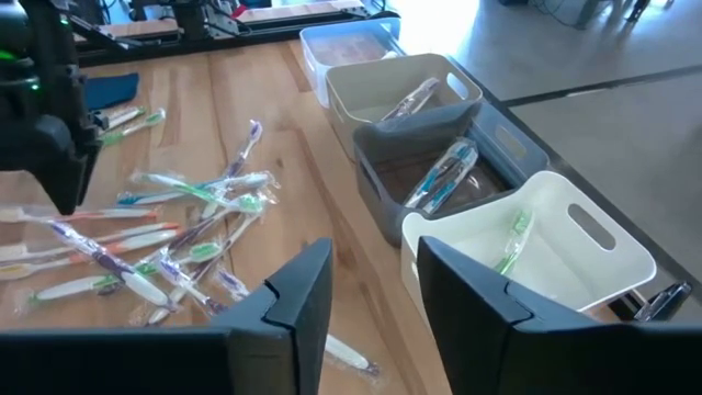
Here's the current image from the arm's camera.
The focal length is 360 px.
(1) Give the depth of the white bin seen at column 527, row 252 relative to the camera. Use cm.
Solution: 40.2
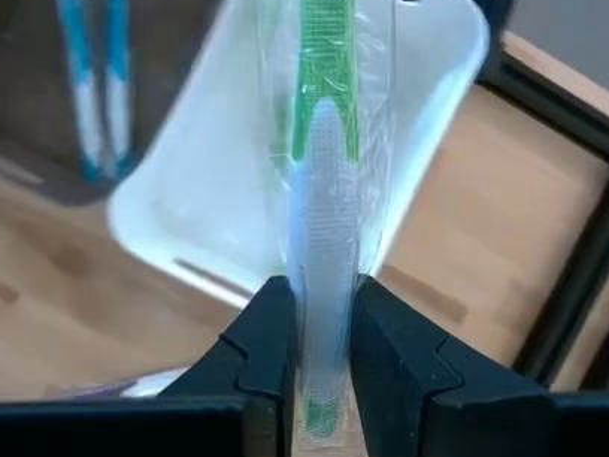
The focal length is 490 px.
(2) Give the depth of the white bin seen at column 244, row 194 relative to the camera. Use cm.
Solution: 32.3
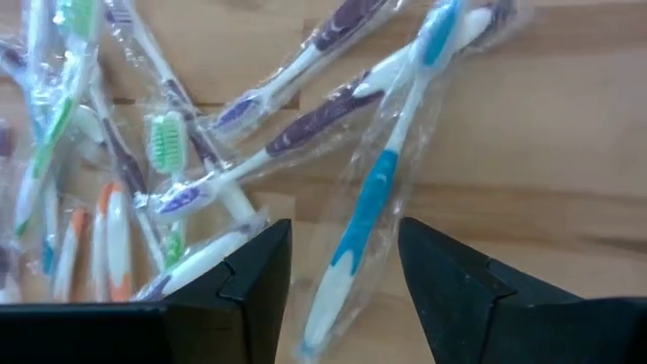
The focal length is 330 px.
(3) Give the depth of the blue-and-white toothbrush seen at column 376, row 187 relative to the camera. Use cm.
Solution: 14.7
